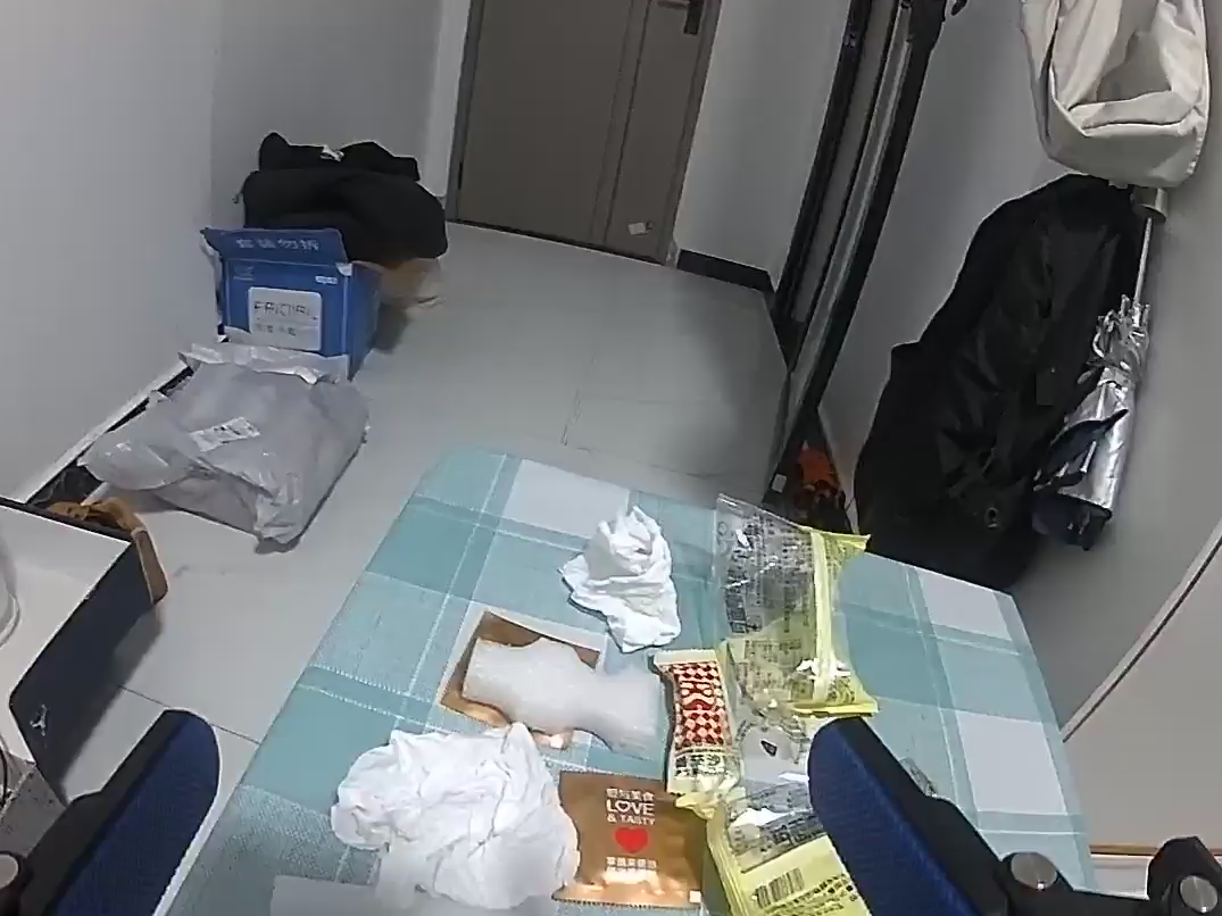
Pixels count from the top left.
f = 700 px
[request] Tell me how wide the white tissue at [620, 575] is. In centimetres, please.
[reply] Around 5.3 cm
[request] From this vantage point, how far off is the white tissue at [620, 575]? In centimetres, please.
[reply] Around 36.3 cm
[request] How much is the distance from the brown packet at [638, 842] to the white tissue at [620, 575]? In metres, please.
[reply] Around 0.142 m
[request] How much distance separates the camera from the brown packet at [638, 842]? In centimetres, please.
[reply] Around 27.1 cm
